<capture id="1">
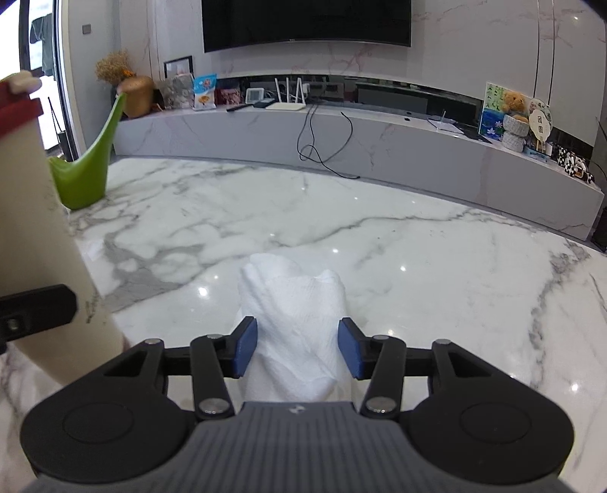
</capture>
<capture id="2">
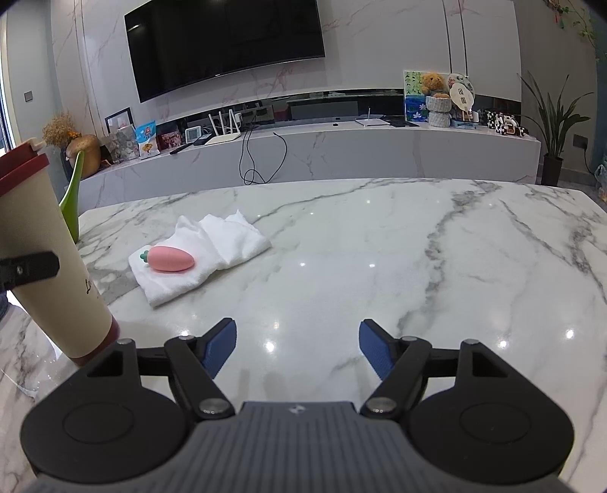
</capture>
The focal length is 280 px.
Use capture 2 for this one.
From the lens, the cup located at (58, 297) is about 15.2cm away.
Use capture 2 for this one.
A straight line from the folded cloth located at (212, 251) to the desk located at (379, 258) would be 17.0cm long.
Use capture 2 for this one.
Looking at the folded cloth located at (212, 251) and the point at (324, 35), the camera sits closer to the folded cloth located at (212, 251).
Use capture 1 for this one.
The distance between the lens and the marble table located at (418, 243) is 26.6cm.
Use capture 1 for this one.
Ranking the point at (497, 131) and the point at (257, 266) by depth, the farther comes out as the point at (497, 131).
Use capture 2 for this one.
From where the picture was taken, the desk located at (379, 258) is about 26.5cm away.
